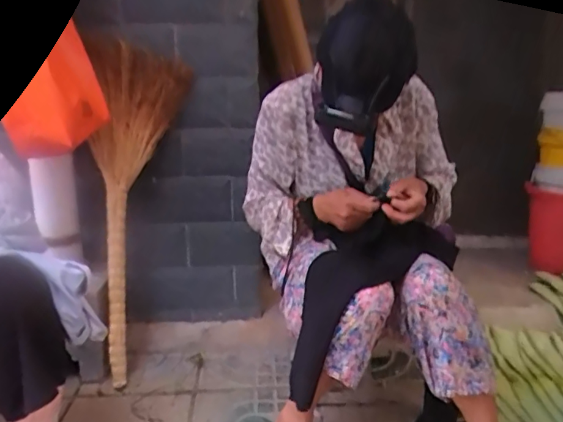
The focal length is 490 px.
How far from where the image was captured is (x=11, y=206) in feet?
2.833

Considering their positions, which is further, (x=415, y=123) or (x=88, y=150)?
(x=88, y=150)

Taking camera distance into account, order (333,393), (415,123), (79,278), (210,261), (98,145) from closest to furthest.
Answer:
1. (79,278)
2. (415,123)
3. (333,393)
4. (98,145)
5. (210,261)

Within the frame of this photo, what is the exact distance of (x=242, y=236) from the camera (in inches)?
59.70

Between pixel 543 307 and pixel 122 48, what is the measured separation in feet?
5.151

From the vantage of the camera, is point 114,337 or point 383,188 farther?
point 114,337

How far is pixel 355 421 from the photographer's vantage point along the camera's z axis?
1.151 m

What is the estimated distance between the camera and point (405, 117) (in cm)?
106.5

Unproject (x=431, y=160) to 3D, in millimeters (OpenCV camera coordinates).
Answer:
(334, -113, 1086)

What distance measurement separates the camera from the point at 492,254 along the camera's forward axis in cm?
240.0

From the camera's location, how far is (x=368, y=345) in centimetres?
80.8

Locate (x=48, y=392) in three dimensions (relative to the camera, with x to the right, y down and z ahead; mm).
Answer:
(-352, 275, 736)

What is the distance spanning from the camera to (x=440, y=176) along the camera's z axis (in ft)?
3.584

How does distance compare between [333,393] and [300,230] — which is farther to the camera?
[333,393]

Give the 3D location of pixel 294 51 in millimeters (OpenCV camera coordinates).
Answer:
(51, -648, 1970)

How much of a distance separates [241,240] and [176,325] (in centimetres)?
35.4

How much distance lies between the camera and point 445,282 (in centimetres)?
80.0

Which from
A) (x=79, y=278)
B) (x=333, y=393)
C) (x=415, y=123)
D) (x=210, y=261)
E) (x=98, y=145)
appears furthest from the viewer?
(x=210, y=261)

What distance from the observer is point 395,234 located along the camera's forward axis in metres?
0.903

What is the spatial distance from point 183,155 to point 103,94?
0.921ft

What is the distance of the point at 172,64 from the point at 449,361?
3.564ft

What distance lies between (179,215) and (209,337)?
395 millimetres

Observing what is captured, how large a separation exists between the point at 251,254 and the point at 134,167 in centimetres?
43.7
